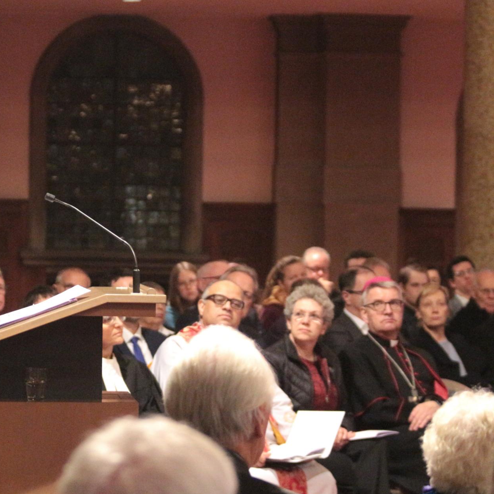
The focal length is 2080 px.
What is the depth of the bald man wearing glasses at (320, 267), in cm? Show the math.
Edge pixels: (323, 248), (328, 294)
Actual span ~ 36.7 cm
Span in the image = sqrt((328 - 323)**2 + (294 - 248)**2) = 46 px
Depth = focal length * actual span / span in the image = 2080 * 36.7 / 46 = 1659.5 cm
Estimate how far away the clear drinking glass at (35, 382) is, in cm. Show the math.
Edge pixels: (36, 367), (35, 401)
Actual span ~ 10.4 cm
Span in the image = sqrt((36 - 35)**2 + (401 - 367)**2) = 34 px
Depth = focal length * actual span / span in the image = 2080 * 10.4 / 34 = 636.2 cm
